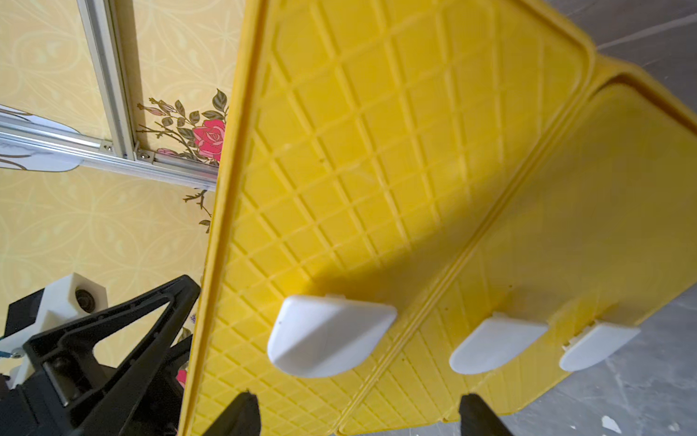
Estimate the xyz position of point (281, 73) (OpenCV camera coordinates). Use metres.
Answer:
(-0.012, -0.025, 0.059)

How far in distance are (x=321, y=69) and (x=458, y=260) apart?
0.219 ft

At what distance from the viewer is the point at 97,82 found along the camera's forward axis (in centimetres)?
48.7

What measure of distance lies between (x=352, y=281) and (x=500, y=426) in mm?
51

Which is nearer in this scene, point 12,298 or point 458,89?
point 458,89

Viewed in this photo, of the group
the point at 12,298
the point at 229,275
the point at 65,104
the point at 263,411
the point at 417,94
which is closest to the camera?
the point at 417,94

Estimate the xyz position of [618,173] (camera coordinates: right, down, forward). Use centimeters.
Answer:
(7.6, -1.2, 8.8)

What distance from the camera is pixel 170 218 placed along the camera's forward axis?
2.252 feet

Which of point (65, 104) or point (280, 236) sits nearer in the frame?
point (280, 236)

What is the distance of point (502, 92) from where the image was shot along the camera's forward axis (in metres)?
0.067

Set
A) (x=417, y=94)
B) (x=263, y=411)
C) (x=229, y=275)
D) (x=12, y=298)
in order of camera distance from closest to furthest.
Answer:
1. (x=417, y=94)
2. (x=229, y=275)
3. (x=263, y=411)
4. (x=12, y=298)

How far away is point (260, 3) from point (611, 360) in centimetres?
24.1

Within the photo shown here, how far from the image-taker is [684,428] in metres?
0.151

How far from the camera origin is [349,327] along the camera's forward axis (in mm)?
93

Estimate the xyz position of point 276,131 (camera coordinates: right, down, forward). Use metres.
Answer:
(-0.015, -0.016, 0.065)

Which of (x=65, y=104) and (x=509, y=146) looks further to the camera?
(x=65, y=104)

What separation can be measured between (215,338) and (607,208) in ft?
0.417

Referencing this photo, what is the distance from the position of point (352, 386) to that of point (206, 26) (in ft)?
1.629

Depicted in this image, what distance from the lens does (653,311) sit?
0.156m

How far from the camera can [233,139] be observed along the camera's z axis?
0.065 m

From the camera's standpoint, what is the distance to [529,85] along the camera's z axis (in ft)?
0.219

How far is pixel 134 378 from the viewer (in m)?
0.156

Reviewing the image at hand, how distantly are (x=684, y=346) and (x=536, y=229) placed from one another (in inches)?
5.59
